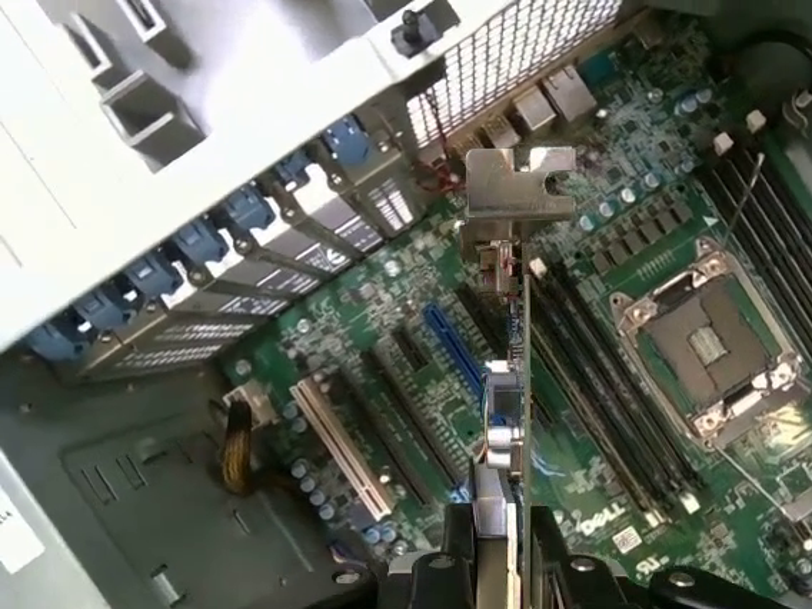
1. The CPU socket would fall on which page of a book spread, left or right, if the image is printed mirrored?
left
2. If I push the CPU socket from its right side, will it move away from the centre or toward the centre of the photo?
toward the centre
